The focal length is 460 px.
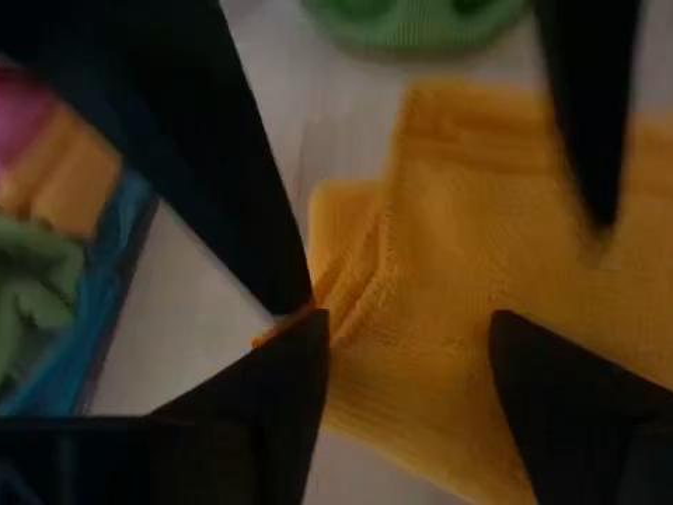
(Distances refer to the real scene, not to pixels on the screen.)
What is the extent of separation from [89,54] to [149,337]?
0.18m

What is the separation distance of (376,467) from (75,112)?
0.13m

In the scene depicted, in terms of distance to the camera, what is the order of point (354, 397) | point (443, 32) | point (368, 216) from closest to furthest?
point (354, 397) < point (368, 216) < point (443, 32)

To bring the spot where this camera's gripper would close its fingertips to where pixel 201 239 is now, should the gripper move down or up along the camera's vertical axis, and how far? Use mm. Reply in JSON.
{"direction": "up", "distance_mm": 22}

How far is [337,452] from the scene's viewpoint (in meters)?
0.16

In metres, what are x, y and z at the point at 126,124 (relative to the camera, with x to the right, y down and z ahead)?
(-0.035, -0.022, 0.080)

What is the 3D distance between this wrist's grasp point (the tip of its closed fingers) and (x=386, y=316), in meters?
0.02

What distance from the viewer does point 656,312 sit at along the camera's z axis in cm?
10.8

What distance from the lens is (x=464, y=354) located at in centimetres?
11.8

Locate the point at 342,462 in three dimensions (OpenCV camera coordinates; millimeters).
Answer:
(2, 71, 154)

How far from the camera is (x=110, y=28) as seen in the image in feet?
0.25

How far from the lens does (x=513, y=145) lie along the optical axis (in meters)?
0.13

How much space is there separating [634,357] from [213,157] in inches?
4.24

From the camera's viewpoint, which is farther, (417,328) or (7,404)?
(7,404)

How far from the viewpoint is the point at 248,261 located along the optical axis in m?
0.09

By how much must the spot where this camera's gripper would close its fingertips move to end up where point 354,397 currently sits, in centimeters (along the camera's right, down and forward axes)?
(-1.5, 1.8, 1.0)

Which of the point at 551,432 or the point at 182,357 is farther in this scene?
the point at 182,357

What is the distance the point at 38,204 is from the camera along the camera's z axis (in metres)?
0.22

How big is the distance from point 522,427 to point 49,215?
0.23 metres

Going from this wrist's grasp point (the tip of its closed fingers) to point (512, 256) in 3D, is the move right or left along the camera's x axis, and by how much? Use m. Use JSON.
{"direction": "right", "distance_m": 0.028}

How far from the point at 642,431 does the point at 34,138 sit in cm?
25.4

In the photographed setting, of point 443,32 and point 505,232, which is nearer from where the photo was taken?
point 505,232

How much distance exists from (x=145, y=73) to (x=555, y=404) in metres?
0.09

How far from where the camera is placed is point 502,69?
0.18m

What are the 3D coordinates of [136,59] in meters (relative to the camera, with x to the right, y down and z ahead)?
(-0.034, -0.033, 0.080)

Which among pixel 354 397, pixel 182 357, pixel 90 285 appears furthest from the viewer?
pixel 90 285

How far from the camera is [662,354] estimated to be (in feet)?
0.35
